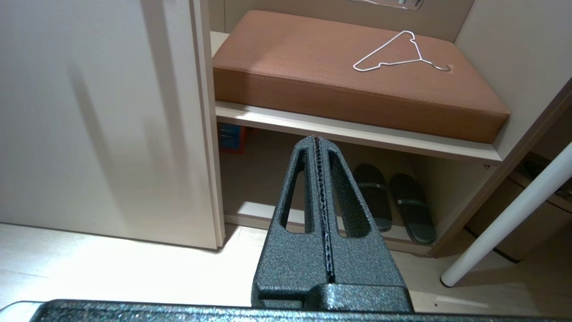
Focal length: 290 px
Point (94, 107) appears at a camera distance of 55.2 cm.
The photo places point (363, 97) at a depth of 62.8 cm.
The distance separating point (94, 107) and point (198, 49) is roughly 25.2 cm.
